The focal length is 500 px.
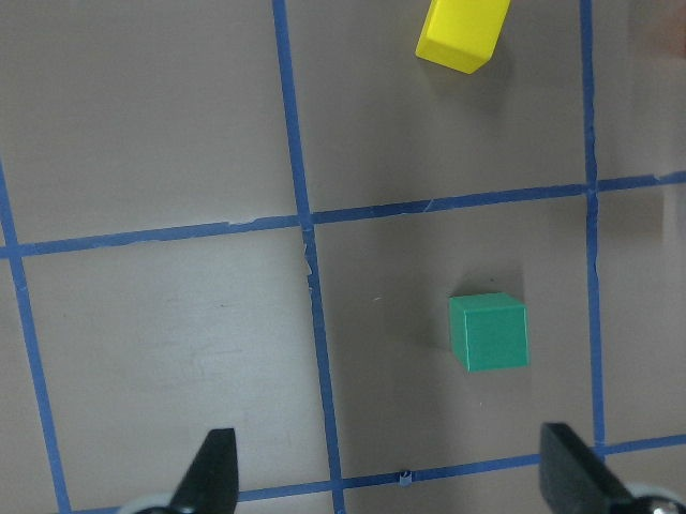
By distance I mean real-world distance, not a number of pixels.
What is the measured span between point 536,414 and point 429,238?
18.8 cm

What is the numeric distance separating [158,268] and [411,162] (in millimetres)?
226

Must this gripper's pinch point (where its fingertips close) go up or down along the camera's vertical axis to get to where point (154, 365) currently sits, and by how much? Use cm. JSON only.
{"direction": "down", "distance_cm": 3.3}

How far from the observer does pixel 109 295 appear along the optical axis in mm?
411

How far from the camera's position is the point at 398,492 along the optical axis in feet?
1.468

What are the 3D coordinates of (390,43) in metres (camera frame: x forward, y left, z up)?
(0.394, -0.036, 0.171)

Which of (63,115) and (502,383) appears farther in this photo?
(502,383)

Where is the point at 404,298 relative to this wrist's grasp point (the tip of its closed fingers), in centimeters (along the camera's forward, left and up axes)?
(26.3, -3.8, 2.4)

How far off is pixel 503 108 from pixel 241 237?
238 mm

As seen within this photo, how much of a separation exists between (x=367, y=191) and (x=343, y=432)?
0.693ft

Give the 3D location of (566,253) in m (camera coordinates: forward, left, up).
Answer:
(0.424, -0.188, 0.005)

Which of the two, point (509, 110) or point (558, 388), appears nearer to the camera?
point (509, 110)

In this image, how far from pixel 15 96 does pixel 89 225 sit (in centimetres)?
11.3

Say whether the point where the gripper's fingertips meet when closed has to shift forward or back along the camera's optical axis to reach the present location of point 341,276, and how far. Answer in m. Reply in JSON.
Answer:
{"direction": "forward", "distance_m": 0.258}

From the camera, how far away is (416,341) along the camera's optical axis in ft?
1.406

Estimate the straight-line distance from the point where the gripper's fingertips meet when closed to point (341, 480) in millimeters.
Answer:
317

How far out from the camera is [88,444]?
0.428m

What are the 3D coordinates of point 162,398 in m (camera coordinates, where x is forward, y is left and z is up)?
(0.426, 0.157, -0.120)

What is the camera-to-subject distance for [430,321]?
1.400 ft

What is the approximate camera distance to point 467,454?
44.5cm

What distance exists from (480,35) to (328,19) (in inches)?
4.70

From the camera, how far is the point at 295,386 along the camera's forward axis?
1.409ft

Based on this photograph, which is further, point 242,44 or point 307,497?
point 307,497

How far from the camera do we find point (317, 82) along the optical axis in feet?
1.297

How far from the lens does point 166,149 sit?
1.303 ft
